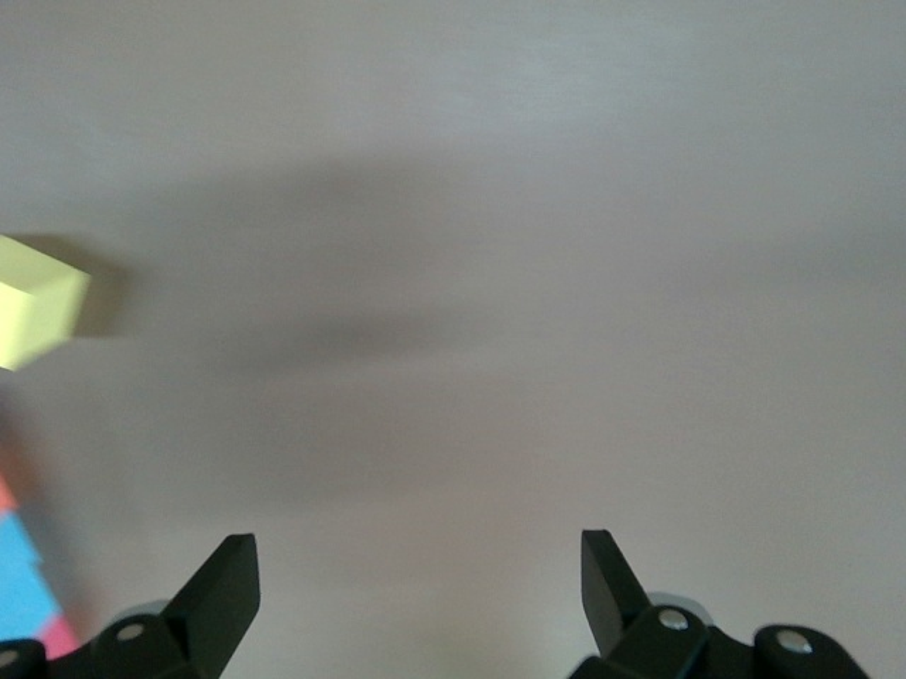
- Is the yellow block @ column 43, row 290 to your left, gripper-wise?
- yes
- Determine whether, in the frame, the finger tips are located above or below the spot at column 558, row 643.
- above
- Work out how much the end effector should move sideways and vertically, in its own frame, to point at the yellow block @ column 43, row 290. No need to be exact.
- 26 cm left and 7 cm up
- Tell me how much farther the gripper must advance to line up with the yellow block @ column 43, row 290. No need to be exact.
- 21 cm
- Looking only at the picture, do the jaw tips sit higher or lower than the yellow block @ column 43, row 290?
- lower
